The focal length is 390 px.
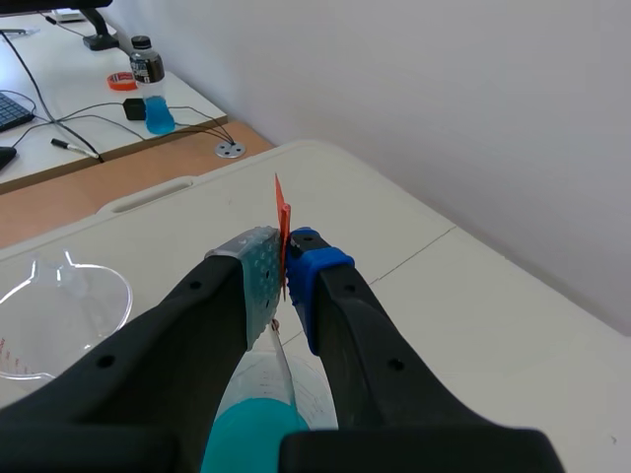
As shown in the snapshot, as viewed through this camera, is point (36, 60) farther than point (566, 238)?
Yes

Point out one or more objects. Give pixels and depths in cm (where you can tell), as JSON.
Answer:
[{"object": "blue solution", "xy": [251, 439], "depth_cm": 27.2}, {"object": "orange handle", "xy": [283, 230]}, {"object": "bottle", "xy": [151, 94], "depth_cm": 92.6}]

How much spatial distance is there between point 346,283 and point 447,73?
547 mm

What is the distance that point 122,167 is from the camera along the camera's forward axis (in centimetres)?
88.2

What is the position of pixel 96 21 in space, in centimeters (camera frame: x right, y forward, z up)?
(-79.2, 133.9, 75.1)

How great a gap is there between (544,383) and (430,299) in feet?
0.404

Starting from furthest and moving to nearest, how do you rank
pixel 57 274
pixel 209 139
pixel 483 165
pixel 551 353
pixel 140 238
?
1. pixel 209 139
2. pixel 483 165
3. pixel 140 238
4. pixel 551 353
5. pixel 57 274

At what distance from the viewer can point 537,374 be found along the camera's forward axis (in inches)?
13.48

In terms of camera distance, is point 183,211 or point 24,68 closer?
point 183,211

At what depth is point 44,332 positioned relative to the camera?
295 mm

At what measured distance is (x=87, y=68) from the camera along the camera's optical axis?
47.78 inches

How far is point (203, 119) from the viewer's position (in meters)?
1.033

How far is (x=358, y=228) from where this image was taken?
1.527ft

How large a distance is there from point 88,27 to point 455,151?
1.562 m

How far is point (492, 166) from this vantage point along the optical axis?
560 millimetres

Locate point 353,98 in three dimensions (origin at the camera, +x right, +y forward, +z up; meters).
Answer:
(0.060, 0.710, 0.251)

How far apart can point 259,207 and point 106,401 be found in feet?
1.413

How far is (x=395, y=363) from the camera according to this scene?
66mm
